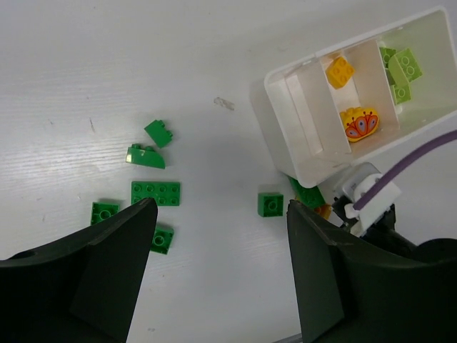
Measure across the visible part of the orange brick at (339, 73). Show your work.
Actual span ≈ 3.6 cm
Edge pixels: (330, 63), (347, 81)
Span in pixels = √((347 - 330)² + (81 - 63)²) = 25 px
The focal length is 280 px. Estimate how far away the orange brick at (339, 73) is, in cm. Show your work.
Depth = focal length × actual span / span in pixels = 280 × 3.6 / 25 = 40.3 cm
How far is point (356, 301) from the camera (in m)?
0.06
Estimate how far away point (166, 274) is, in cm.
39.6
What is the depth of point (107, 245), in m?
0.10
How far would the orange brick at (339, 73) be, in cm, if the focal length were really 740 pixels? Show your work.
Depth = focal length × actual span / span in pixels = 740 × 3.6 / 25 = 106.6 cm
